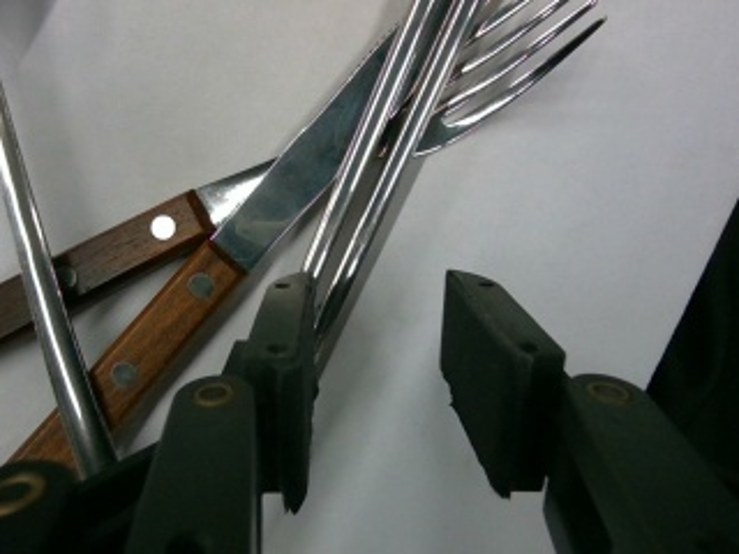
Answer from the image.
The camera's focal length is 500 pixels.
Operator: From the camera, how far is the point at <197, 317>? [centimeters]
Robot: 11.8
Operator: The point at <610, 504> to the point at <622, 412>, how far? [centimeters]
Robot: 1.4
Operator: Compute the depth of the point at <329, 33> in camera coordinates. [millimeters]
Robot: 136
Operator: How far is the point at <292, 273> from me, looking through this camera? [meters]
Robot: 0.129
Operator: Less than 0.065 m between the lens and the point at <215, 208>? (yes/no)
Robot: No.
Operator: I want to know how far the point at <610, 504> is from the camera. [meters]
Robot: 0.056
